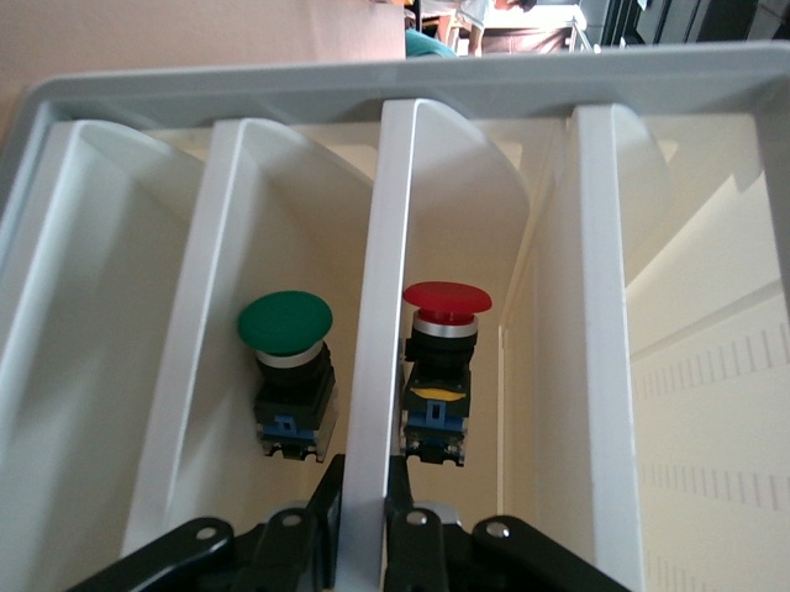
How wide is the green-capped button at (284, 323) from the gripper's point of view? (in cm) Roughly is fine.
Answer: 4 cm
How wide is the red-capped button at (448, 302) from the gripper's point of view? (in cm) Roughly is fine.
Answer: 2 cm
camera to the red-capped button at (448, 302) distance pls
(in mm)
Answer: 201 mm
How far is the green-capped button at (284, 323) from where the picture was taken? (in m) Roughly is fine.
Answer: 0.20 m
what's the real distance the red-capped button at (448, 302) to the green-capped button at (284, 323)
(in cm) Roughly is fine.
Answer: 7 cm
